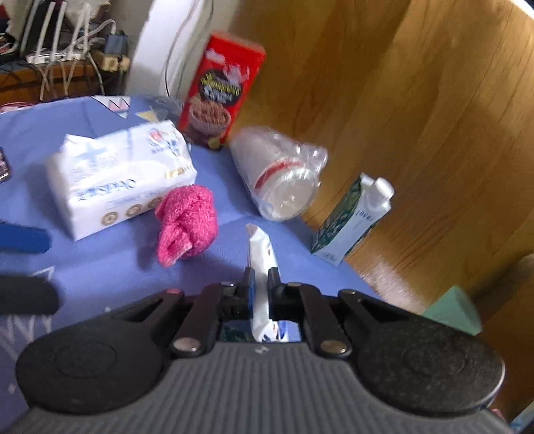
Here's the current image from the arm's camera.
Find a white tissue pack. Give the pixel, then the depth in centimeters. (120,177), 19.0 centimetres
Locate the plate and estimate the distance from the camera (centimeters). No plate in view, so I can't say.
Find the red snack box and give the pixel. (220,90)
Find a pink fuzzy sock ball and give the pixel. (187,224)
